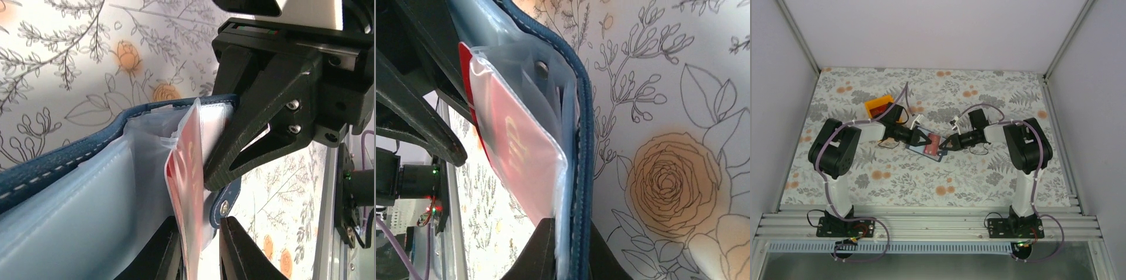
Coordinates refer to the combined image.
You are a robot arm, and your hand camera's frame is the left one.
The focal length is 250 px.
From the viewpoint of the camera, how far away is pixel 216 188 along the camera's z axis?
0.139 meters

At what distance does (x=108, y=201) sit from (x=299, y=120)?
116mm

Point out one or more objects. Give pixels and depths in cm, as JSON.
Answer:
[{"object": "card holder", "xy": [37, 175], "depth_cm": 6.4}, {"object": "red credit card", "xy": [183, 181], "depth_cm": 9.2}]

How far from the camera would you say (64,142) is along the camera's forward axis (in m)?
0.123

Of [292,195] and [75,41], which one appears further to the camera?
[292,195]

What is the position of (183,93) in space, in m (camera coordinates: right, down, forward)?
(-0.003, -0.035, 0.192)

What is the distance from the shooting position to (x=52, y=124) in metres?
0.121

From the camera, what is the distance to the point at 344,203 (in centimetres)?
39.8

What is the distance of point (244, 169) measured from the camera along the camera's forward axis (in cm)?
14.7

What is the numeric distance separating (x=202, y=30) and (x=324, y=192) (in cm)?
31.1

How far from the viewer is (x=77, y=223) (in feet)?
0.215

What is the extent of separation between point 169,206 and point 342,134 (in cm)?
11.9

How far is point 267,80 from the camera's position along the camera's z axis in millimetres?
128

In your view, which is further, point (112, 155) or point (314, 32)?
point (314, 32)

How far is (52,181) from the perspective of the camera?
0.067 m

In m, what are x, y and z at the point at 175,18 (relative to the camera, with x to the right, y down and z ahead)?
(-0.009, -0.098, 0.204)

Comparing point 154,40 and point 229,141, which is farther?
point 154,40

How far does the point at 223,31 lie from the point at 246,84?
1.78 inches
